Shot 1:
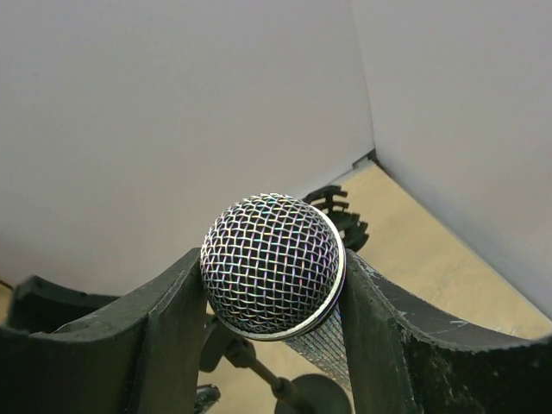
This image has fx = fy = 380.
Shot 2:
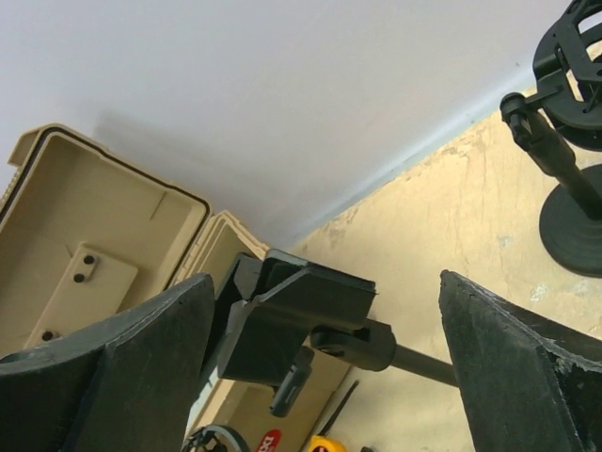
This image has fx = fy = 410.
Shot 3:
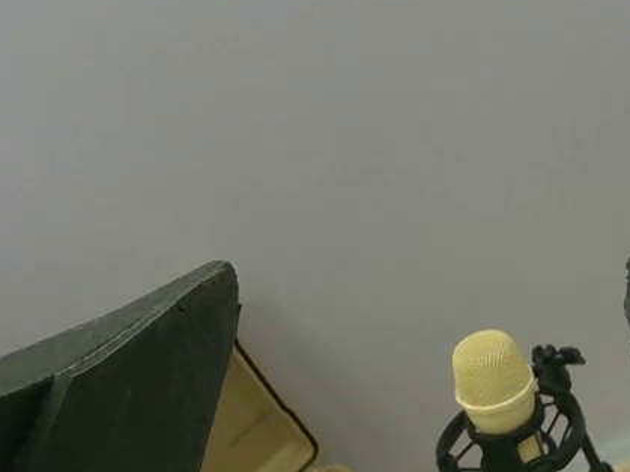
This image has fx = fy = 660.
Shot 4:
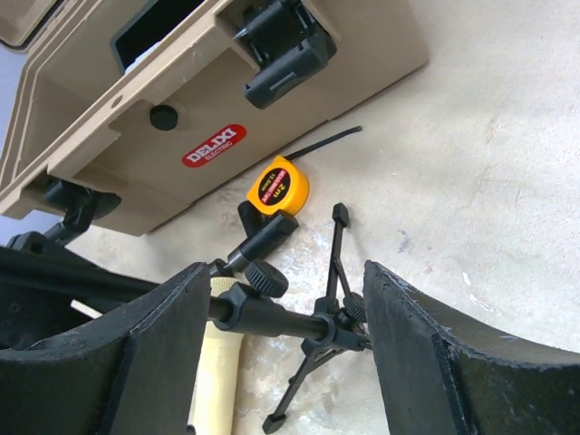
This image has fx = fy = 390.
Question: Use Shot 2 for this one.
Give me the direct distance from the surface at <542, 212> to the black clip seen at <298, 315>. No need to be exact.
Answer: Around 34 cm

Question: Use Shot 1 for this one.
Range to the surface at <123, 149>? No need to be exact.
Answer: Around 58 cm

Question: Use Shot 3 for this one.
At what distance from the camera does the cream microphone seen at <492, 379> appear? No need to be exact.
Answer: Around 38 cm

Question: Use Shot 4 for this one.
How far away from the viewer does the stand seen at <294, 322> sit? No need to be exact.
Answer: Around 21 cm

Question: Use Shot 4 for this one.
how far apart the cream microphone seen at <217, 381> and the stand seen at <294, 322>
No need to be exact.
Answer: Around 16 cm

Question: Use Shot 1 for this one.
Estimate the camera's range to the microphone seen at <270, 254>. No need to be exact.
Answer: Around 12 cm

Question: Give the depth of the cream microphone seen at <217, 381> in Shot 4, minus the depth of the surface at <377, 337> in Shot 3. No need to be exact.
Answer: -37 cm

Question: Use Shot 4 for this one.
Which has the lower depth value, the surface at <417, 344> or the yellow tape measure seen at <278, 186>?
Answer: The surface at <417, 344>

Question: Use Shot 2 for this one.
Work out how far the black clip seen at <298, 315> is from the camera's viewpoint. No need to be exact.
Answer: Around 16 cm

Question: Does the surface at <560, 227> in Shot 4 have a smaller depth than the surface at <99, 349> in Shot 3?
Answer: No

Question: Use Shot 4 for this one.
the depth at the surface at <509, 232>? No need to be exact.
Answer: Around 27 cm

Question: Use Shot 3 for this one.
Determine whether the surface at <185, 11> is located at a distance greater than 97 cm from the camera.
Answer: No

